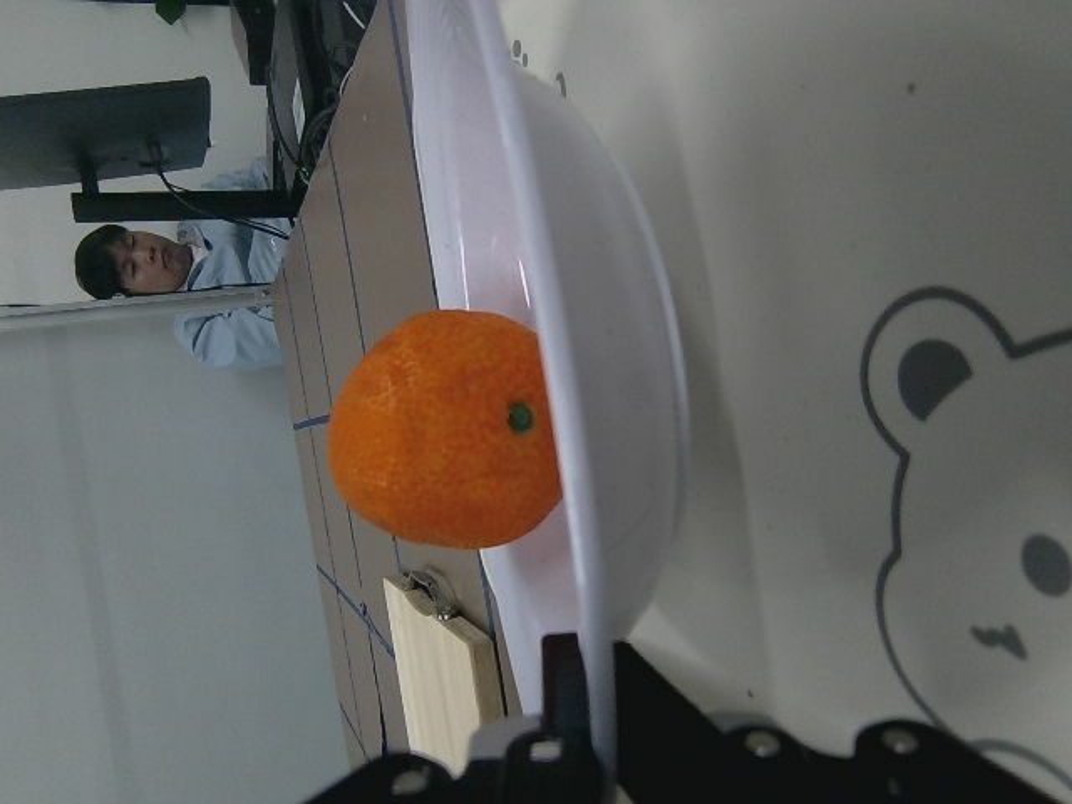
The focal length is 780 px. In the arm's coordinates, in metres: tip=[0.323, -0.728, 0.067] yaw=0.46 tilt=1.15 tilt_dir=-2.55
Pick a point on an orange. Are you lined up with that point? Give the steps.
Orange: at (441, 436)
Going straight down, the gripper lands at: (828, 615)
Gap right in the image ~ -0.010 m
Gap up in the image ~ 0.053 m
Image right, in the arm's axes = (cos(yaw), sin(yaw)) = (cos(0.46), sin(0.46)) = (0.896, 0.444)
Image up, in the arm's axes = (-sin(yaw), cos(yaw)) = (-0.444, 0.896)
Move = gap right * image right + gap up * image up = -0.010 * (0.896, 0.444) + 0.053 * (-0.444, 0.896) = (-0.032, 0.043) m
New position = tip + move = (0.323, -0.728) + (-0.032, 0.043) = (0.291, -0.685) m
Length of the move = sqrt((-0.032)**2 + 0.043**2) = 0.054 m
Lined up (within 0.02 m)? 0.054 >= 0.02, so no
